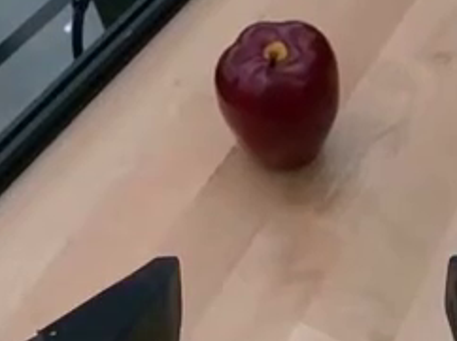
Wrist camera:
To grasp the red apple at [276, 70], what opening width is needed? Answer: 6.5 centimetres
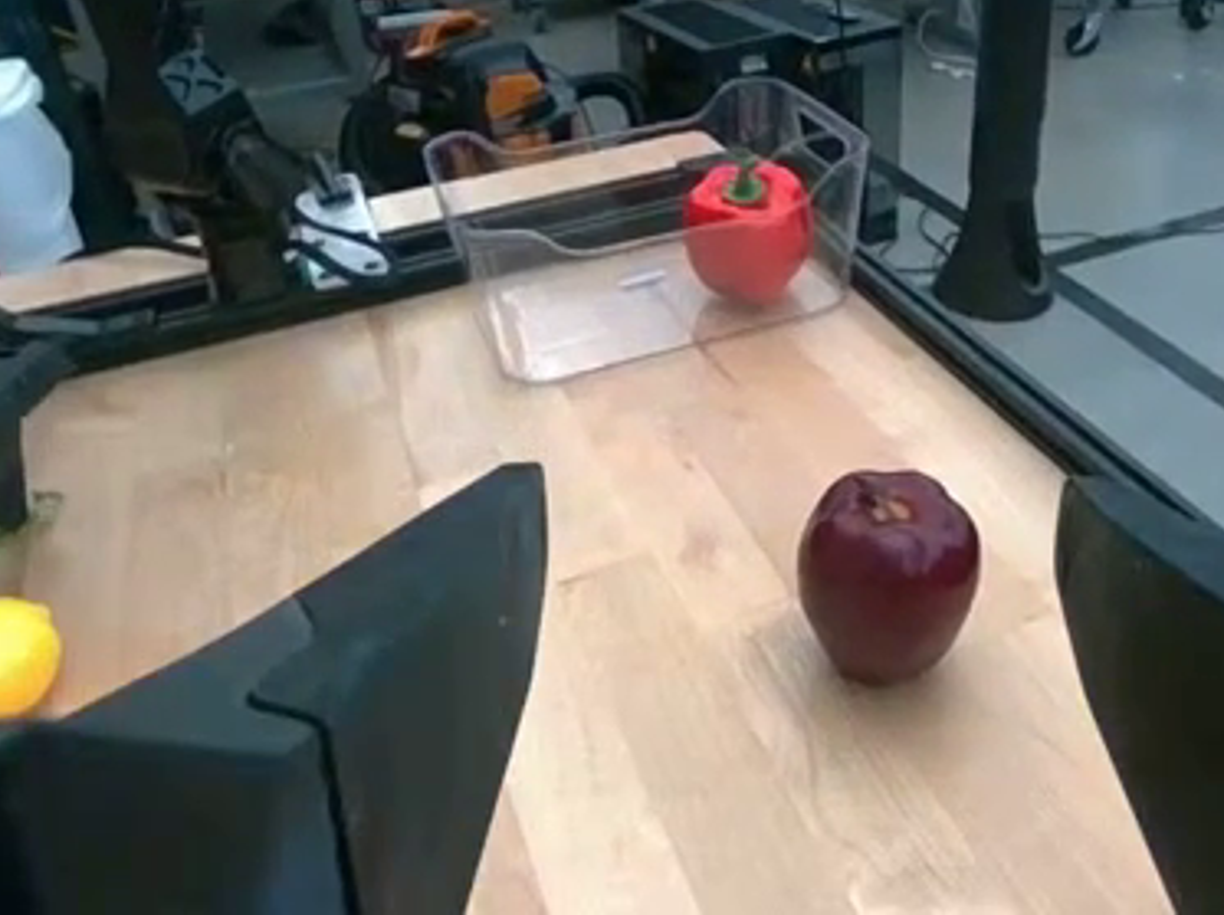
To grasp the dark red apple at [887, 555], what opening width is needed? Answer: 6.7 centimetres
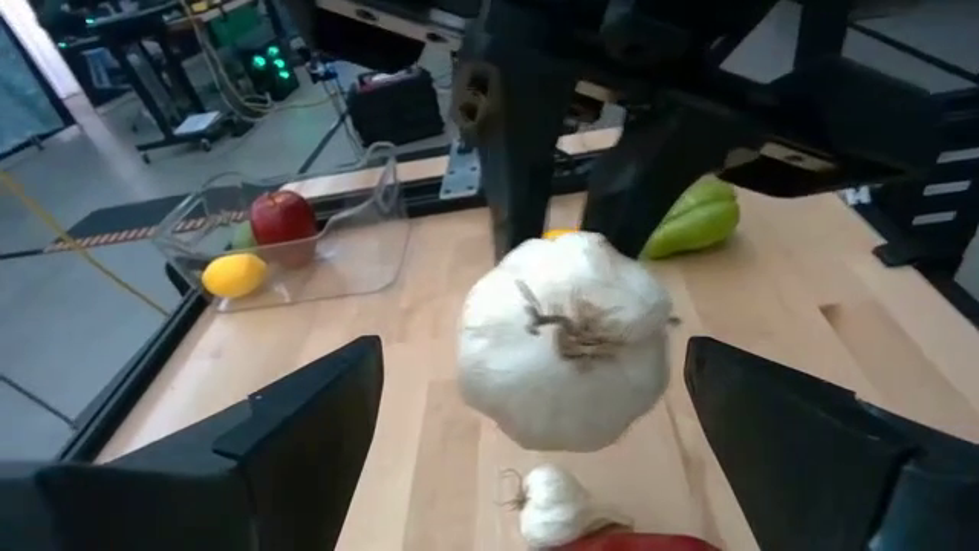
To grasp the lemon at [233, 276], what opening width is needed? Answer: 6.8 centimetres
